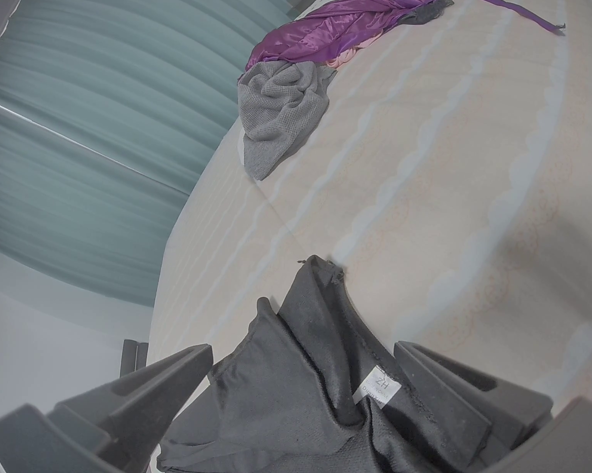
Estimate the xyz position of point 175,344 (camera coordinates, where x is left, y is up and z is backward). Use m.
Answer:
(0.280, -0.245, -0.381)

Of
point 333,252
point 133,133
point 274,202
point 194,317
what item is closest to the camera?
point 333,252

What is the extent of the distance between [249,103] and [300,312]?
0.983ft

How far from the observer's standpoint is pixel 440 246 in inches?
4.02

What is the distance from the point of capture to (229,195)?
17.73 inches

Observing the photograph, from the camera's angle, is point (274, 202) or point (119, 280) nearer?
point (274, 202)

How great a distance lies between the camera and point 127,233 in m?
1.523

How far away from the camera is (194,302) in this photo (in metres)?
0.374

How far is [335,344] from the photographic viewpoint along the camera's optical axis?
116mm

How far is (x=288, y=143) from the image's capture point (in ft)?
0.859

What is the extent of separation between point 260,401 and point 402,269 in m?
0.169

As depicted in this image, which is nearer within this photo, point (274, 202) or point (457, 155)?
point (457, 155)

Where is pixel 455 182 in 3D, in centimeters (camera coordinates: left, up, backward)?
(-10.3, 3.6, -10.6)

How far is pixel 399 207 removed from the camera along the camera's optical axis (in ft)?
0.434

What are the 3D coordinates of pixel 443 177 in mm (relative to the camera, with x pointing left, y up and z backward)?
(-99, 41, -113)

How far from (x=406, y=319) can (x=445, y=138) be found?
0.433ft

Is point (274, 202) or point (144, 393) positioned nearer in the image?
point (144, 393)

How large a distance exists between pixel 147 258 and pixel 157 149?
112.7 cm

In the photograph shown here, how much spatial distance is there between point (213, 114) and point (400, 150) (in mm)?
1508

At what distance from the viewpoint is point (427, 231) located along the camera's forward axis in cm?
11.1

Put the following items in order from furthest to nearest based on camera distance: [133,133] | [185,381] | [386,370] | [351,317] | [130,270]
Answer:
[130,270] > [133,133] > [351,317] > [386,370] > [185,381]

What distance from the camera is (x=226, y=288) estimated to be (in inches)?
11.15

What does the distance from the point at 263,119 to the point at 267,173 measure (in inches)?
3.41
